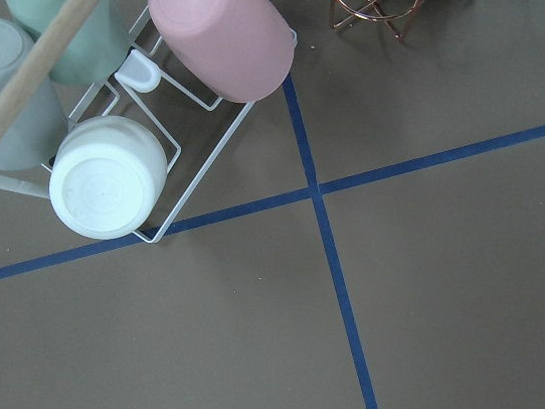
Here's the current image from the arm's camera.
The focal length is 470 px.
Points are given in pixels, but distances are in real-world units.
Pixel (212, 221) and pixel (155, 197) sit about 14 cm from each other.
The camera is separated from pixel (541, 185) by 41 cm.
Between pixel (167, 146) and pixel (117, 202), the greater distance from the camera belongs to pixel (167, 146).
The camera sees pixel (155, 197) at a depth of 29 cm.
The depth of pixel (212, 221) is 43 cm.
In camera coordinates, pixel (320, 234) has a depth of 42 cm.
